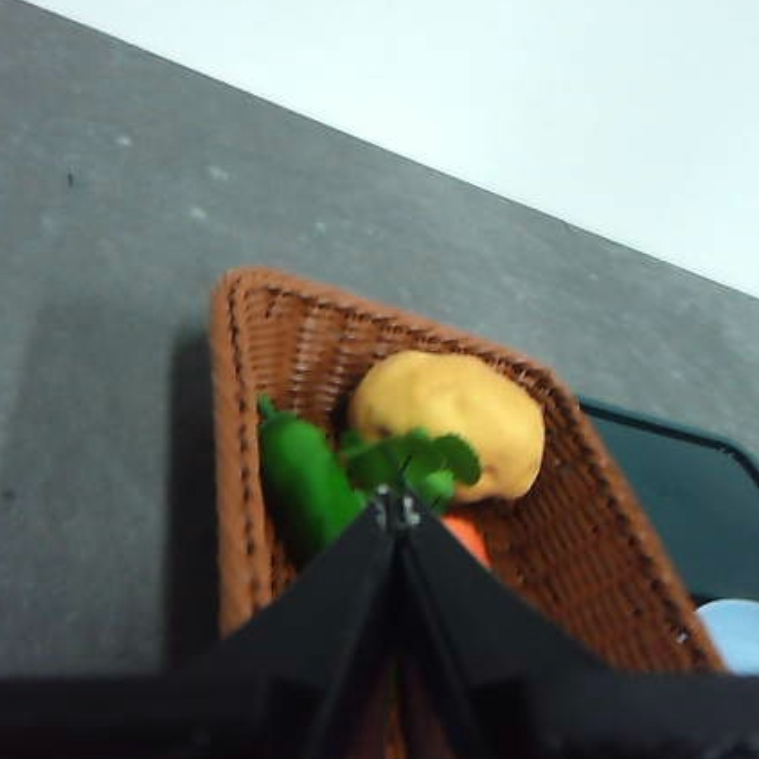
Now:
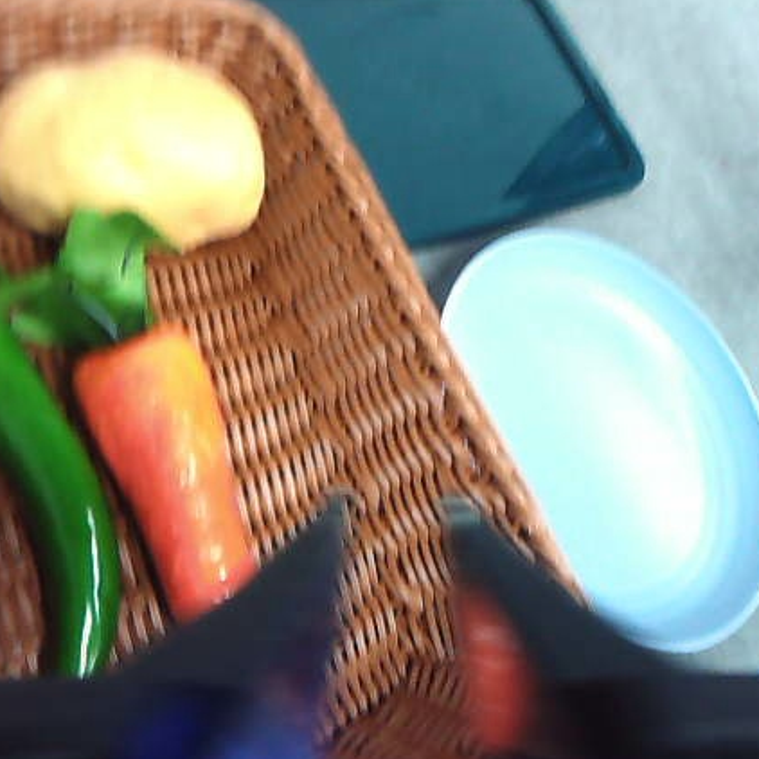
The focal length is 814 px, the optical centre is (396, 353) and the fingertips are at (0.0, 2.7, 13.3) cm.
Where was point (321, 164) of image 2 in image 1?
[585, 465]
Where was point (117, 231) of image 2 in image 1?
[441, 447]
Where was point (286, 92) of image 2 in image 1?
[562, 418]
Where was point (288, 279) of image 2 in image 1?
[544, 556]
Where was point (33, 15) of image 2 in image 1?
[408, 323]
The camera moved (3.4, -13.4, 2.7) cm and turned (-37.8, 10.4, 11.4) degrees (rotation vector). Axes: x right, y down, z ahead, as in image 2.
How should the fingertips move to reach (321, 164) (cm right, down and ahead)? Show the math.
Same point in image 1: (585, 465)
Lens distortion: small
Without the rotation = (585, 465) rotated by (37.8, -10.4, -11.4) degrees = (407, -141)
Parallax in y = -141 - 164 = -305 px
Pixels from centre = -141 - 353 = -494 px
Depth = (focal length * move down - pixels from centre * move ahead) / parallax = (814 * (-13.4) - (-494) * 2.7) / (-305) = (-10907.6 - (-1333.8)) / (-305) = -9573.8 / (-305) = 31.4 cm
Right of the camera = (x - centre x) * depth / focal length = (321 - 396) * 31.4 / 814 = -2.9 cm
Down from the camera = (y - centre y) * depth / focal length = (164 - 353) * 31.4 / 814 = -7.3 cm
Offset = (right, down, depth) - fingertips = (-2.9, -7.3, 31.4) - (0.0, 2.7, 13.3) = (-2.9, -10.0, 18.1) cm
Is that point where the fingertips would close? no
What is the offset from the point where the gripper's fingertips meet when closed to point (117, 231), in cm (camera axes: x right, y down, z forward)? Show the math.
Same point in image 1: (441, 447)
Lens distortion: small
Without the rotation = (441, 447) rotated by (37.8, -10.4, -11.4) degrees = (242, -135)
Parallax in y = -135 - 231 = -366 px
Pixels from centre = -135 - 353 = -488 px
Depth = (focal length * move down - pixels from centre * move ahead) / parallax = (814 * (-13.4) - (-488) * 2.7) / (-366) = (-10907.6 - (-1317.6)) / (-366) = -9590 / (-366) = 26.2 cm
Right of the camera = (x - centre x) * depth / focal length = (117 - 396) * 26.2 / 814 = -9.0 cm
Down from the camera = (y - centre y) * depth / focal length = (231 - 353) * 26.2 / 814 = -3.9 cm
Offset = (right, down, depth) - fingertips = (-9.0, -3.9, 26.2) - (0.0, 2.7, 13.3) = (-9.0, -6.6, 12.9) cm
Is that point where the fingertips would close? no
